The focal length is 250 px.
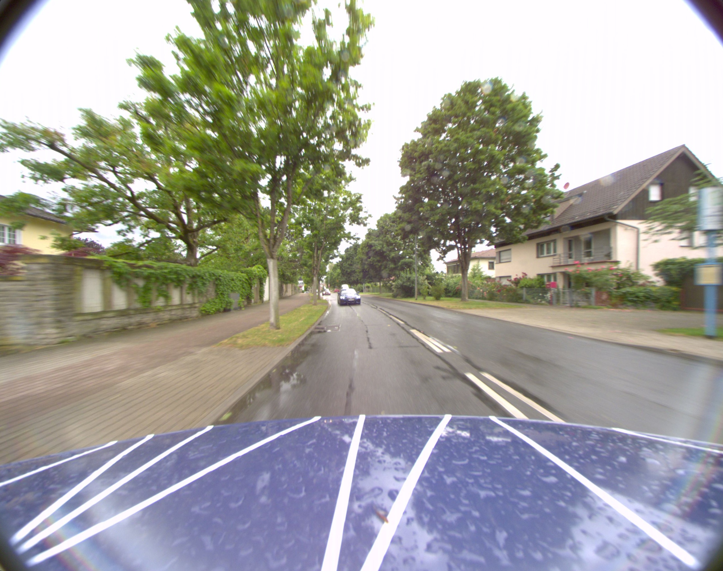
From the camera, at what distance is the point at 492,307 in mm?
15256

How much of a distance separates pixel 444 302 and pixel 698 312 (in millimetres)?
12860

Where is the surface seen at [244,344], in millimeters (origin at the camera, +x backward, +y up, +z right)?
(-7120, -1569, -3333)

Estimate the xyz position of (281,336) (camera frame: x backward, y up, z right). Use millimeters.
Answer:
(-8104, -1552, -2597)

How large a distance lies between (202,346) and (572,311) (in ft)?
54.0

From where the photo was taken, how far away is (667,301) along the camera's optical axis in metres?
13.4

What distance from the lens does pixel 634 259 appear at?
667 inches

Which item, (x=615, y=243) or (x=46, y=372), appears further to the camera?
(x=615, y=243)

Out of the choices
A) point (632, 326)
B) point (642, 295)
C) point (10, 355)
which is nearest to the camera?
point (10, 355)

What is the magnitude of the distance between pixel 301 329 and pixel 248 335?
6.66 feet

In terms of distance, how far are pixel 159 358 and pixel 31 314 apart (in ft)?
10.3

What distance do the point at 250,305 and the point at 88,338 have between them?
10.8 meters

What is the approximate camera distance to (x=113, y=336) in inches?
293

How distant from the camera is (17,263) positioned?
22.0 ft

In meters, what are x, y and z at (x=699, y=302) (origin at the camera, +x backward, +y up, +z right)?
(-13.08, -0.72, 17.32)

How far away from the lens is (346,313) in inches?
638

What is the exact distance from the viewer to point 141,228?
1754cm

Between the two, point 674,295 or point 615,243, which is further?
point 615,243

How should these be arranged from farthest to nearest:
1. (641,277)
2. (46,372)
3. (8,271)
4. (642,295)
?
(641,277) → (642,295) → (8,271) → (46,372)

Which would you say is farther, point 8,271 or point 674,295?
point 674,295

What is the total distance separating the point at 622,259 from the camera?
16.8 metres

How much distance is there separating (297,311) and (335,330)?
6.32 meters

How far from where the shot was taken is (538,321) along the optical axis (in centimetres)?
988
